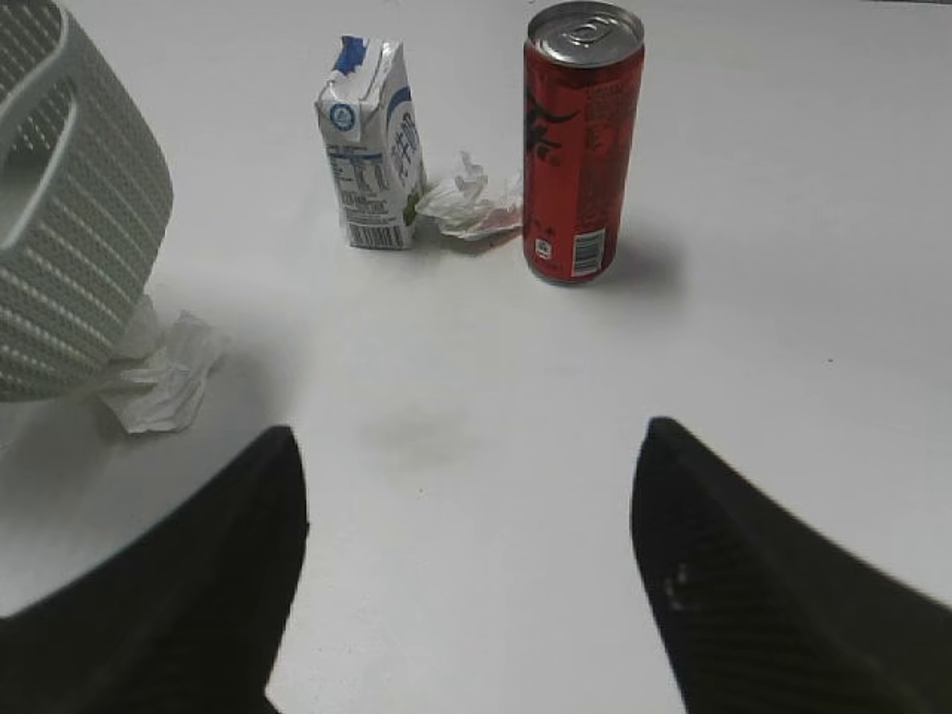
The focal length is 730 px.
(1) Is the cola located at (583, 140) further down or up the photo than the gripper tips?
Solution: up
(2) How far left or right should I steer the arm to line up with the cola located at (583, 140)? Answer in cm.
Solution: right: 5.8cm
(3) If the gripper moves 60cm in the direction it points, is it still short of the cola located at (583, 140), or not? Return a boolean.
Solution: false
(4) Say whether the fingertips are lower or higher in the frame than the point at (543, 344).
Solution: lower
